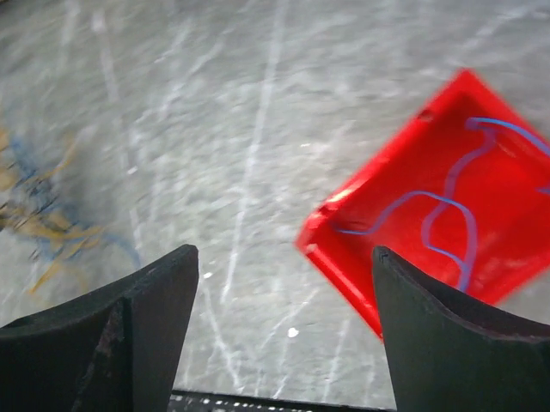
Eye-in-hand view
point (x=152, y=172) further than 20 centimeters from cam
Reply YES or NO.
YES
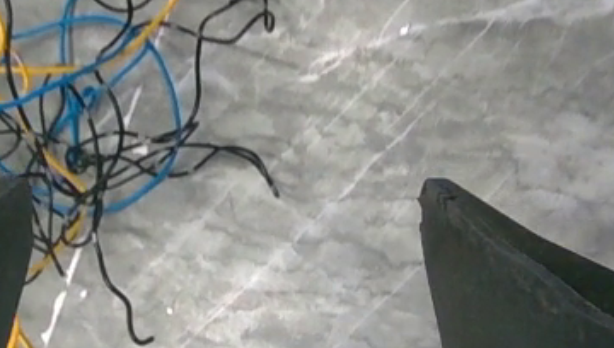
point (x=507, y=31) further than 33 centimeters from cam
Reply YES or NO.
NO
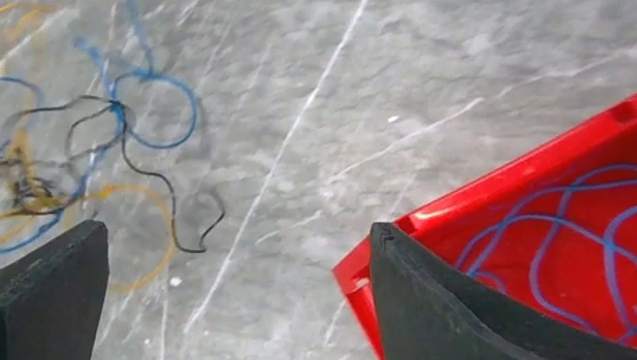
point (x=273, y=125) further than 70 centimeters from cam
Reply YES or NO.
NO
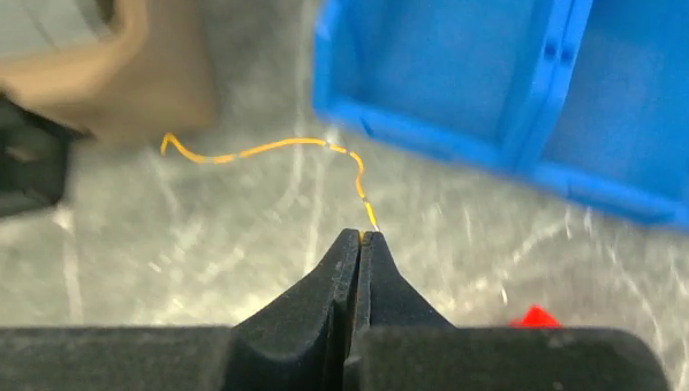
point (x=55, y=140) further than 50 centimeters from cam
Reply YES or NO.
NO
